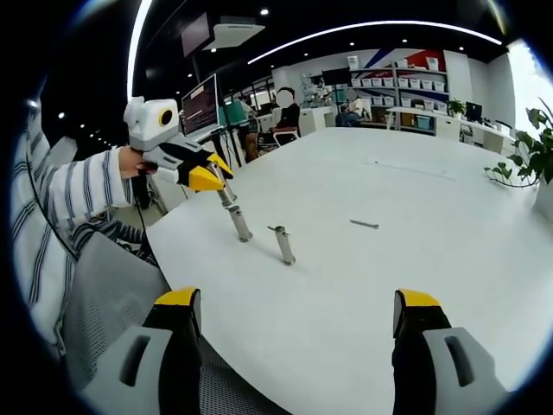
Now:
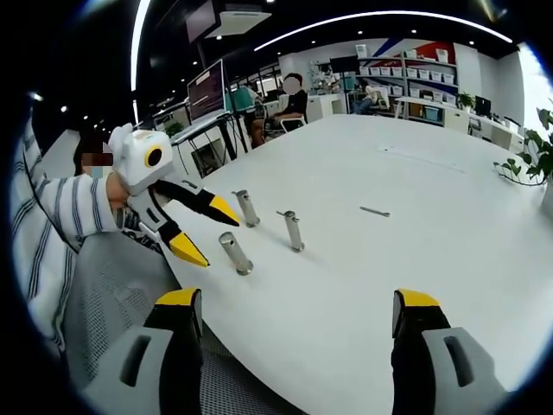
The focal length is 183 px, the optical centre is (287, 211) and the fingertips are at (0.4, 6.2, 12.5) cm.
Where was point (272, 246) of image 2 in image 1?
[264, 260]
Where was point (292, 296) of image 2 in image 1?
[284, 308]
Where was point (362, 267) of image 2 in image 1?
[352, 278]
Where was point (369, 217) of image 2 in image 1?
[359, 229]
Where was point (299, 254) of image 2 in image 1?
[290, 268]
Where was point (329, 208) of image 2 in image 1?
[319, 222]
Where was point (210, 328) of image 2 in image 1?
[206, 340]
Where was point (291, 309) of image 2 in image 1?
[283, 321]
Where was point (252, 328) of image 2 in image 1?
[247, 339]
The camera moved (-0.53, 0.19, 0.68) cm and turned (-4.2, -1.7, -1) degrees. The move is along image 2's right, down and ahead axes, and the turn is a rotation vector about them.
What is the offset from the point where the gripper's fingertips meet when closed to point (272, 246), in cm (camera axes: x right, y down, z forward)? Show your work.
Match in image 1: (264, 260)
Lens distortion: small
With the camera's turn undone = (264, 260) rotated by (4.2, 1.7, 1) degrees = (269, 245)
Disparity in x = 269 − 272 = -3 px, too small to triangulate
Estimated depth ≈ 26.9 cm
Right of the camera = (x − centre x) × depth / focal length = (272 − 287) × 26.9 / 183 = -2.2 cm
Down from the camera = (y − centre y) × depth / focal length = (246 − 211) × 26.9 / 183 = 5.1 cm
From the fingertips = (right, down, depth) − fingertips = (-2.2, 5.1, 26.9) − (0.4, 6.2, 12.5) = (-2.6, -1.1, 14.4) cm
Between the fingers? no
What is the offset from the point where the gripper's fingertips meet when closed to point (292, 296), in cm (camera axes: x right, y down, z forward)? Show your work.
Match in image 1: (284, 308)
Lens distortion: small
With the camera's turn undone = (284, 308) rotated by (4.2, 1.7, 1) degrees = (288, 291)
Disparity in y = 291 − 296 = -5 px, too small to triangulate
Estimated depth ≈ 19.8 cm
Right of the camera ≈ 0.6 cm
Down from the camera ≈ 9.9 cm
From the fingertips = (right, down, depth) − fingertips = (0.6, 9.9, 19.8) − (0.4, 6.2, 12.5) = (0.2, 3.7, 7.3) cm
Between the fingers? no
